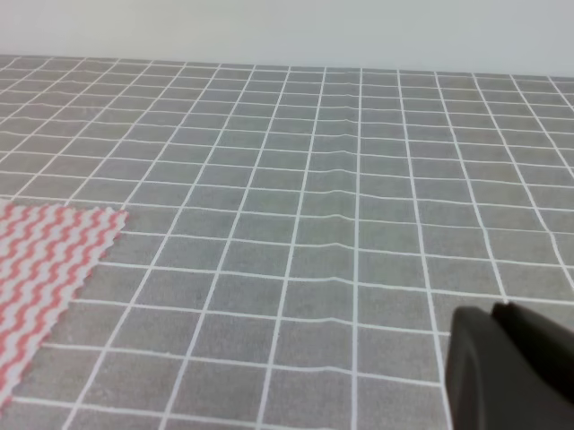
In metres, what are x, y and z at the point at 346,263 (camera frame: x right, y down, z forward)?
(0.047, 0.022, 0.370)

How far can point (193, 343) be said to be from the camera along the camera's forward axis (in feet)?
1.01

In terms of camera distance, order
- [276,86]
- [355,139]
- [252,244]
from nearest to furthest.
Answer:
[252,244]
[355,139]
[276,86]

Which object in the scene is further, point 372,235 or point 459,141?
point 459,141

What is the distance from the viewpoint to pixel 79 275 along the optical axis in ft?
1.18

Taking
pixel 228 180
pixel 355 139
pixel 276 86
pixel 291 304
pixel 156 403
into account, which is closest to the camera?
pixel 156 403

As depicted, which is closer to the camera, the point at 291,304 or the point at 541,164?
the point at 291,304

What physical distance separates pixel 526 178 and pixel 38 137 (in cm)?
44.9

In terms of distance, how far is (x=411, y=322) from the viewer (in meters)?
0.33

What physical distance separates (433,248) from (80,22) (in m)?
0.55

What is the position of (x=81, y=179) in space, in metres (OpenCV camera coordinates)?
(-0.165, -0.043, 0.460)

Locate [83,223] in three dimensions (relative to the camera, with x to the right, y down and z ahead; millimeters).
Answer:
(-144, -6, 407)

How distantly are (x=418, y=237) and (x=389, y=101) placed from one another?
0.27 m

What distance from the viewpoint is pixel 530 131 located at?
551mm

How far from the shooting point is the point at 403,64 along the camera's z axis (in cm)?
69.3

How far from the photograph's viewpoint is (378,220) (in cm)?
41.4

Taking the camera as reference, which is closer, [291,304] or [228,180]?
[291,304]

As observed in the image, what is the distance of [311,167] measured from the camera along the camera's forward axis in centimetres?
48.5

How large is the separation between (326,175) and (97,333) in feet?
0.79

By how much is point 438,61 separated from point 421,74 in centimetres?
2.5

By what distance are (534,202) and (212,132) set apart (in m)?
0.30

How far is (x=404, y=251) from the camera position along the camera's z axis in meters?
0.38

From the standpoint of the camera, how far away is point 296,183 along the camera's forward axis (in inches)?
18.11
